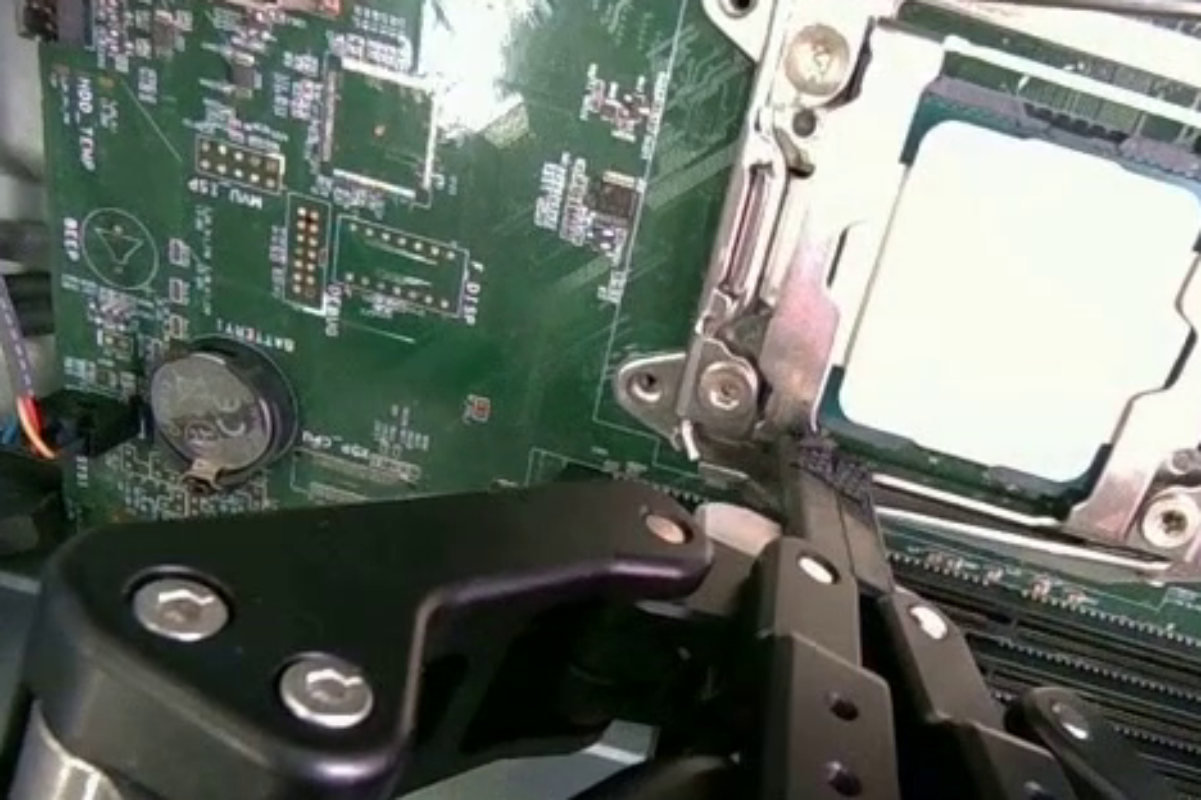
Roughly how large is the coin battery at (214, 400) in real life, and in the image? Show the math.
Physical span ≈ 2.1 cm
Endpoints: (183, 347), (255, 468)
Span in pixels = √((255 - 183)² + (468 - 347)²) = 141 px
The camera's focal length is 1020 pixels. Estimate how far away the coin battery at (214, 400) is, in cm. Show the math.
Distance = focal length × physical span / span in pixels = 1020 × 2.1 / 141 = 15.2 cm
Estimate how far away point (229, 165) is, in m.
0.15
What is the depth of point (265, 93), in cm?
14.4
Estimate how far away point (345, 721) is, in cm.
7.2
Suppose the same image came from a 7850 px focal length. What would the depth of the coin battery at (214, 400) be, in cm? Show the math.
Distance = focal length × physical span / span in pixels = 7850 × 2.1 / 141 = 116.9 cm
